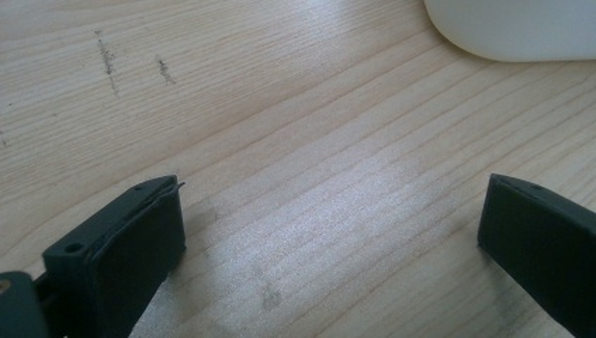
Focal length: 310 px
By my estimate, the spot at (113, 135) is 116 mm from the camera.
Depth-wise, of the spot at (577, 154) and the spot at (169, 220), the nearer is the spot at (169, 220).
The depth of the spot at (28, 172) is 109 mm.
The distance between the lens and the spot at (571, 231) is 62 mm.
The camera is separated from the spot at (329, 249) by 98 mm.
In camera coordinates, the spot at (447, 186) has a depth of 107 mm.
